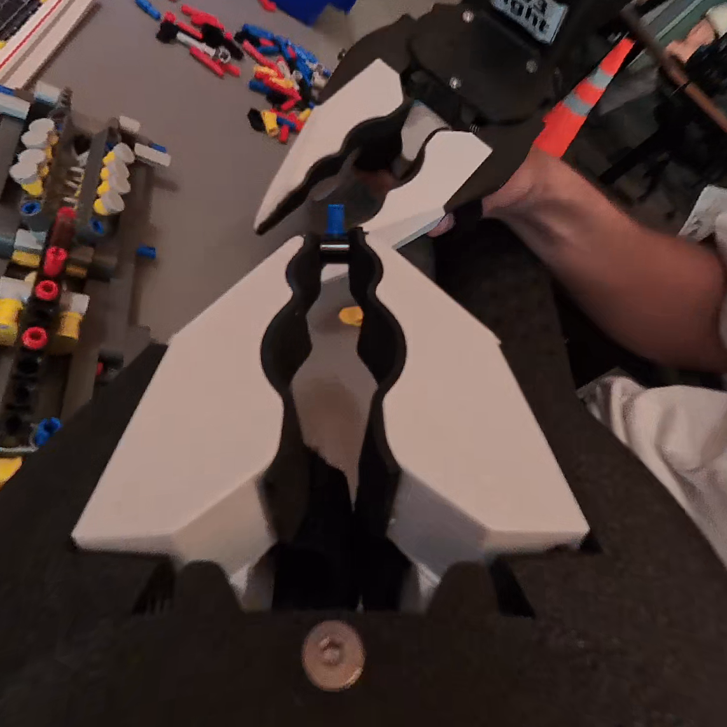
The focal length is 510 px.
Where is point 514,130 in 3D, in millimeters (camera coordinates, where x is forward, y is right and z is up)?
(231, 70, 112)

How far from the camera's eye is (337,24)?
1.410 feet

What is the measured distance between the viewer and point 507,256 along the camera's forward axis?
354 mm

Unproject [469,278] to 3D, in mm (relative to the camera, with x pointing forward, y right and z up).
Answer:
(316, 64, 56)

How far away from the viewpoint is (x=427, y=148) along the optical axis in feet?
0.723

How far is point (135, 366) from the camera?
3.60 inches

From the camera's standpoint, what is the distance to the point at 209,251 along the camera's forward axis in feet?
0.748

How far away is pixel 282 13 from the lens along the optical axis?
381 mm

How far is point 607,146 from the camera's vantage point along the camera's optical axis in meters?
3.885

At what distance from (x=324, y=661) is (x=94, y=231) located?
0.509ft

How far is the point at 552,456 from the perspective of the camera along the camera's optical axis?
7.9cm

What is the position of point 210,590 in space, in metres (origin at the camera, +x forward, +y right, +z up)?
(0.061, -0.017, -0.025)

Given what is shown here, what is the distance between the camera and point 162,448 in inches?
3.02

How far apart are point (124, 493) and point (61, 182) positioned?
14.8 cm
